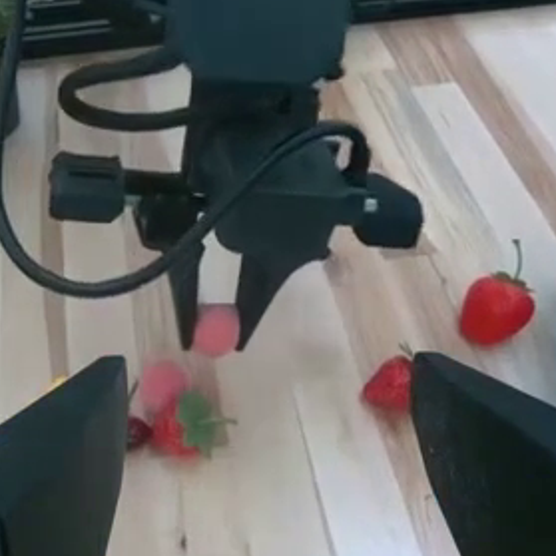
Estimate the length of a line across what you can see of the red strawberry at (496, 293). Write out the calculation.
Real size ≈ 3.8 cm
Opposite edges: (480, 278), (526, 322)
Size in the image = √((526 − 480)² + (322 − 278)²) = 64 px
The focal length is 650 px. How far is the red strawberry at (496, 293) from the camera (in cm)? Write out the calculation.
Depth = focal length × real size ÷ size in the image = 650 × 3.8 ÷ 64 = 38.6 cm
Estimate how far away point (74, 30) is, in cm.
60.5
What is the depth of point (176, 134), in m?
0.537
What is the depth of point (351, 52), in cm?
60.8
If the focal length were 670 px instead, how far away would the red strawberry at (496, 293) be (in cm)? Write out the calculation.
Depth = focal length × real size ÷ size in the image = 670 × 3.8 ÷ 64 = 39.8 cm
